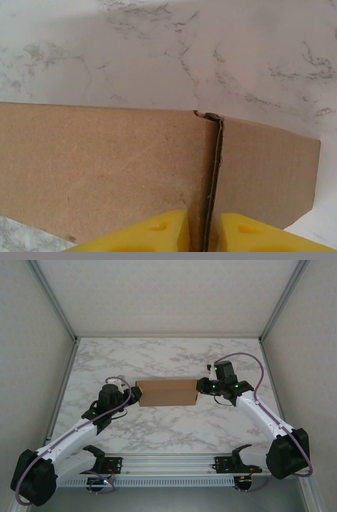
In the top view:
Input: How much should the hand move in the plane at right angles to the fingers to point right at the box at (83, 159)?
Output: left 46 mm, up 4 mm
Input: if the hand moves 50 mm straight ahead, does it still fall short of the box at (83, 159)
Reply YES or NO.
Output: NO
